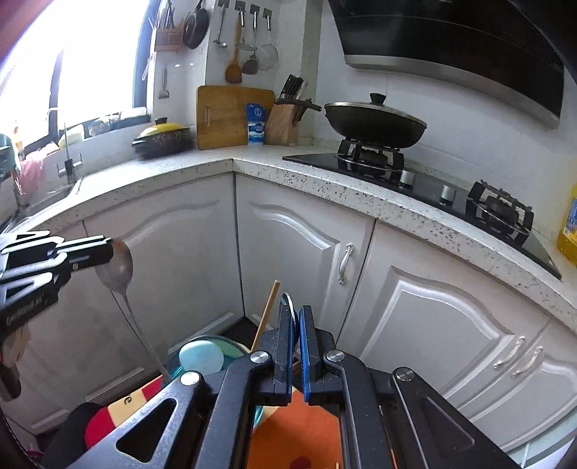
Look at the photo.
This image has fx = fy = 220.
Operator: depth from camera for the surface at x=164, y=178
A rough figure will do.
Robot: The depth is 18 in.
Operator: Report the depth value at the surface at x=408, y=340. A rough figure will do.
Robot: That's 18 in.
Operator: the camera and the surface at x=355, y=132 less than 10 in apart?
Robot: No
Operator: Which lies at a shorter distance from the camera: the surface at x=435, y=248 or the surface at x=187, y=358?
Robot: That's the surface at x=187, y=358.
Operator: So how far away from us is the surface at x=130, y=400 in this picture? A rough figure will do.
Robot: It's 10 in away.
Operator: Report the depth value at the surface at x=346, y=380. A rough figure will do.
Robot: It's 3 in away.
